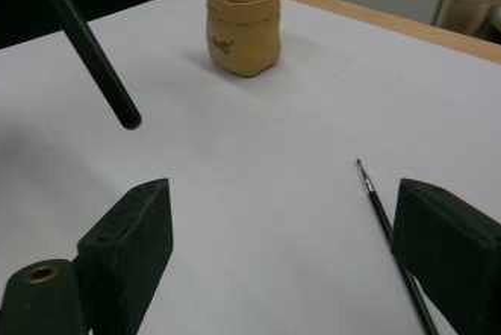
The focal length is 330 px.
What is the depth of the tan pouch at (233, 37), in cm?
35.3
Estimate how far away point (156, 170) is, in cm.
27.1
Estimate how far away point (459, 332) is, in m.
0.076
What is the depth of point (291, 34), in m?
0.430
